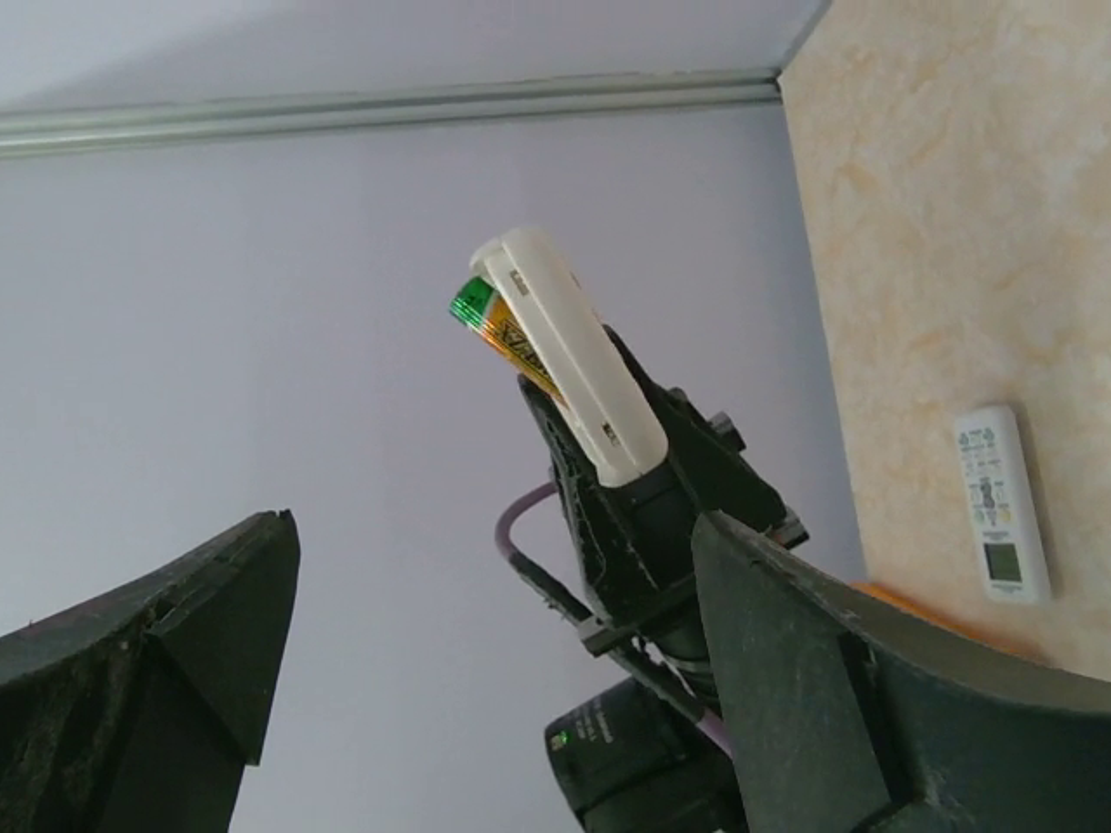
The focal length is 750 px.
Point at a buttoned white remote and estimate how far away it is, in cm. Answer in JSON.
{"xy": [988, 441], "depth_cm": 50.0}
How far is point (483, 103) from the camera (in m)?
0.801
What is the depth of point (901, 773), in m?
0.071
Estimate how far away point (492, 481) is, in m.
0.760
